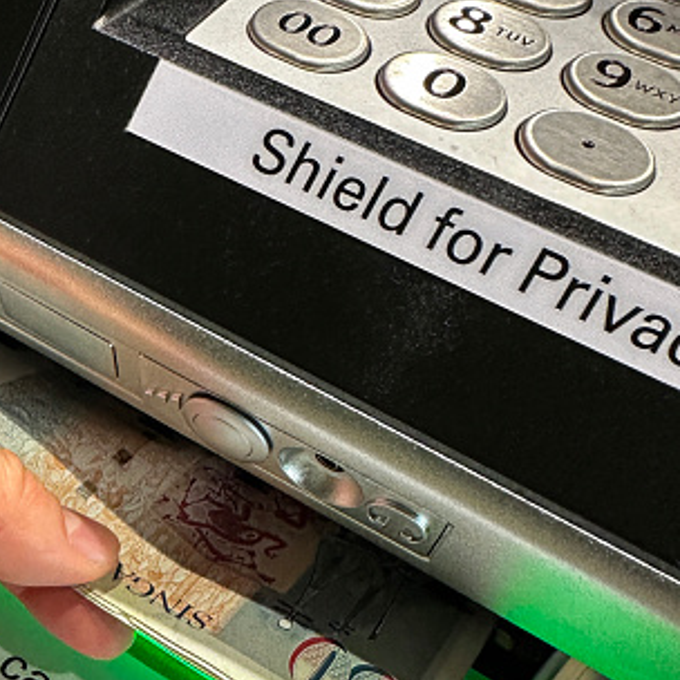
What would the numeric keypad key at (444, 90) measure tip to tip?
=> Measured end to end, the numeric keypad key at (444, 90) is approximately 0.9 inches.
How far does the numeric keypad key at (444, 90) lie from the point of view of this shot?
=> The z-distance from the camera to the numeric keypad key at (444, 90) is 8.8 inches.
